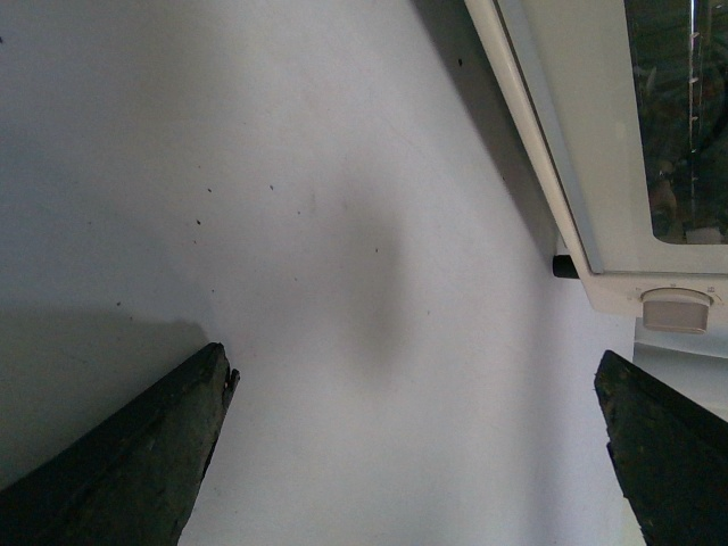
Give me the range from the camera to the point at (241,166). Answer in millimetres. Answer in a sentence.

Relative to the camera, the point at (241,166) sits at a depth of 108mm.

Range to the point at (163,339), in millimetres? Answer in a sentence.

The range from the camera to the point at (163,339) is 93mm.

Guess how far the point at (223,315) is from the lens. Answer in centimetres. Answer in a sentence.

Along the camera's viewing axis, the point at (223,315) is 10cm out.

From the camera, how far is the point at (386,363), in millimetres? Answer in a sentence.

The distance between the lens and the point at (386,363) is 164mm.

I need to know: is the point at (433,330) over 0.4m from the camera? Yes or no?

no

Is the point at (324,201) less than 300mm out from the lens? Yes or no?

yes

